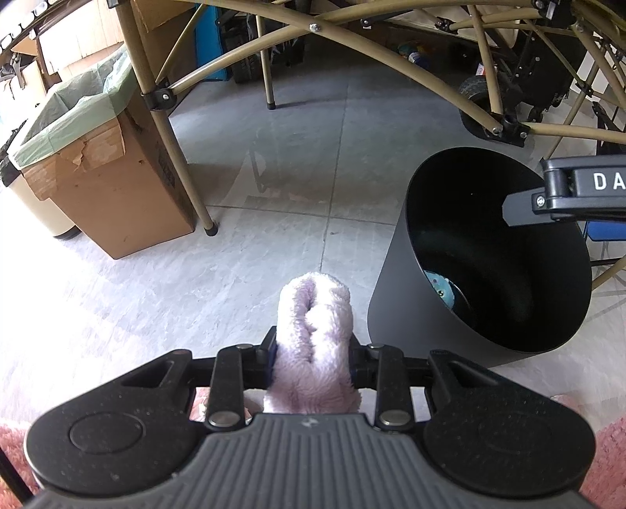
The fluffy pink cloth at x=313, y=337 has a depth from the camera of 4.6 inches.
Pixel x=143, y=240 is at a depth of 20.3 inches.
The estimated distance from the fluffy pink cloth at x=313, y=337 to pixel x=400, y=300 is 6.4 inches.
By my estimate, pixel x=400, y=300 is 10.1 inches from the camera.
The z-distance from the camera to pixel x=443, y=281 is 17.7 inches.
Measured point to point, pixel x=291, y=409 and pixel x=143, y=240 are 21.4 inches apart.
In the comparison between pixel x=148, y=94 and pixel x=234, y=249, the closer to the camera is pixel x=148, y=94.
In the real scene, pixel x=443, y=281 and pixel x=380, y=154 are separated by 13.5 inches, point to point.
